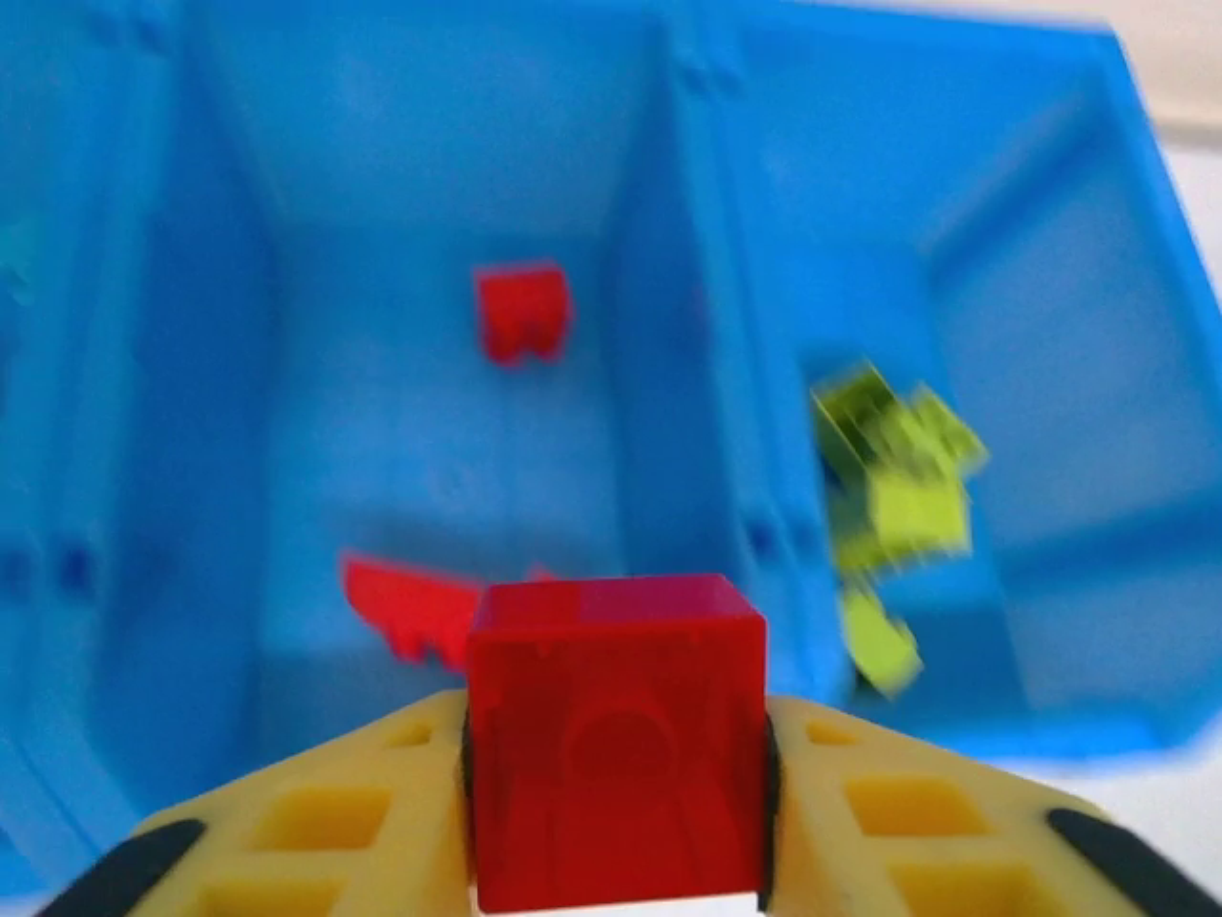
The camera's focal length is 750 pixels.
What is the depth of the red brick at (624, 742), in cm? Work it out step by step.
Physical size: about 3.1 cm
Endpoints: (469, 745), (765, 741)
Size in pixels = sqrt((765 - 469)^2 + (745 - 741)^2) = 296 px
Distance from the camera = focal length * physical size / size in pixels = 750 * 3.1 / 296 = 7.9 cm
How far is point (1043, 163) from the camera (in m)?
0.274
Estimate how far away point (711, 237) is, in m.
0.196
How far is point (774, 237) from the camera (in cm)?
19.9
